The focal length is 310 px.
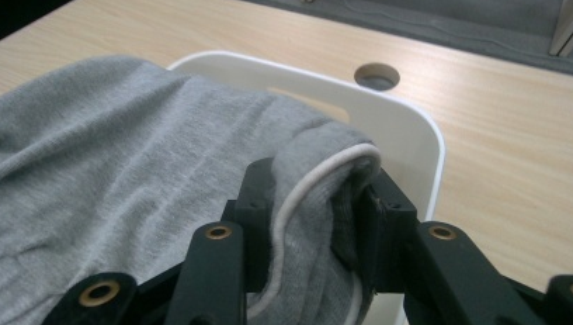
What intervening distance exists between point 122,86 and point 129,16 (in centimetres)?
40.9

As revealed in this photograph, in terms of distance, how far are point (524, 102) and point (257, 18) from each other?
1.124ft

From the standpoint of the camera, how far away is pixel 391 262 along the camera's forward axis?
0.250 feet

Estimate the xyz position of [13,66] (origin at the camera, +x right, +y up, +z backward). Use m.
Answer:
(-0.390, 0.136, -0.428)

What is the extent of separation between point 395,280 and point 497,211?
21.4cm

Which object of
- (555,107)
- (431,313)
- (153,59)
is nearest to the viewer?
(431,313)

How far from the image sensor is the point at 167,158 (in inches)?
5.29

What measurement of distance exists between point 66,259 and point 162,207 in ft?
0.117

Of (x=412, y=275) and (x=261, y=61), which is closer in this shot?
(x=412, y=275)

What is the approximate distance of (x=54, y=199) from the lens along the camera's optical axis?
0.387 ft

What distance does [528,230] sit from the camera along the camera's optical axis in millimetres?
230

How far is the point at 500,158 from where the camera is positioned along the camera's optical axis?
0.882 feet

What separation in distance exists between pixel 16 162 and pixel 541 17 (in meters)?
2.054

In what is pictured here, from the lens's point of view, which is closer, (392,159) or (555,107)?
(392,159)

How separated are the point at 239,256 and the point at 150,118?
4.76 inches

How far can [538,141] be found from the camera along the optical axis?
276mm

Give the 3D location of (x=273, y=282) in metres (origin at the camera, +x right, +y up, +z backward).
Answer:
(-0.003, -0.029, -0.074)

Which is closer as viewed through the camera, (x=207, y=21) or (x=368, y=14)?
(x=207, y=21)

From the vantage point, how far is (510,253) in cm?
22.1

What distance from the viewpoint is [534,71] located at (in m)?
0.329

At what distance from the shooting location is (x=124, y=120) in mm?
146

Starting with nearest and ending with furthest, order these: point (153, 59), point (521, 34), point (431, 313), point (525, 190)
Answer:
point (431, 313)
point (525, 190)
point (153, 59)
point (521, 34)

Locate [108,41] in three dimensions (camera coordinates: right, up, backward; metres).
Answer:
(-0.262, 0.179, -0.444)
